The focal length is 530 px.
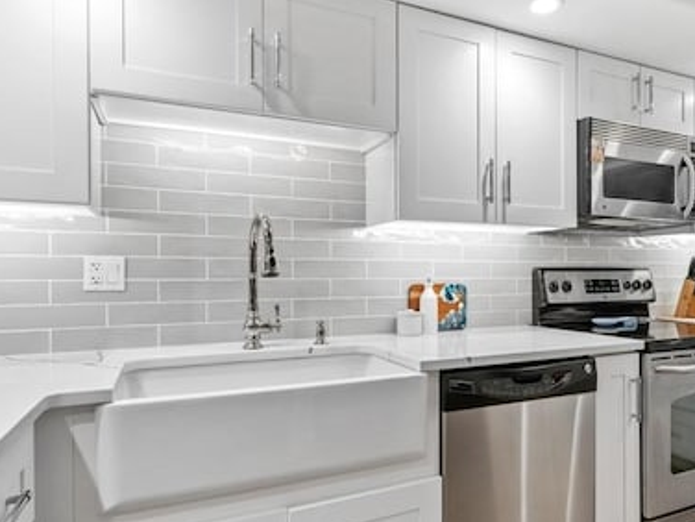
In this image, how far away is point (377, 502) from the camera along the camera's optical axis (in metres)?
1.52

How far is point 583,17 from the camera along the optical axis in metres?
2.03

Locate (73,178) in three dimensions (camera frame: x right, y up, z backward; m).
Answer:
(-0.76, 0.23, -1.60)

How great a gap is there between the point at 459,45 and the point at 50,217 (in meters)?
1.58

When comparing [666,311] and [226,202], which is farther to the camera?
[666,311]

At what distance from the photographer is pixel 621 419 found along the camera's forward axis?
1.88 m

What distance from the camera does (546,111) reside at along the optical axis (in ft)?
7.28

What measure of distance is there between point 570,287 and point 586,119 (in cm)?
80

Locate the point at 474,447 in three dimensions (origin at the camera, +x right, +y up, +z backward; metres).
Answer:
(0.41, -0.59, -1.65)

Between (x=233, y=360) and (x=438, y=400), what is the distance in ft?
2.30

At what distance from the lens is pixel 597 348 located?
1.84 meters

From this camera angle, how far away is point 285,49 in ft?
5.90

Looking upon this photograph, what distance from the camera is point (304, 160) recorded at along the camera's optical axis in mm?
2159

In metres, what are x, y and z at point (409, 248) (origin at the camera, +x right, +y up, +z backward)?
(0.28, 0.05, -2.32)

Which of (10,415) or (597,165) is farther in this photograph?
(597,165)

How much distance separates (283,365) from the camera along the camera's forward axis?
1892 millimetres

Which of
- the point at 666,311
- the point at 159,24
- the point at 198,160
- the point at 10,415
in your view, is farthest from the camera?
the point at 666,311

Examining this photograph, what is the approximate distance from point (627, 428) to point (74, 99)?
2131mm

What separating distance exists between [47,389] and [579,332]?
1994 mm

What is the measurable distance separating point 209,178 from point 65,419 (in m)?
1.02

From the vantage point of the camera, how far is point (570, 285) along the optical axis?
2530 mm

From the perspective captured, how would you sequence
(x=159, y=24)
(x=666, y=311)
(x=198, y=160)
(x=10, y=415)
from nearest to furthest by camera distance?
(x=10, y=415) < (x=159, y=24) < (x=198, y=160) < (x=666, y=311)

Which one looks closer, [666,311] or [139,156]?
[139,156]
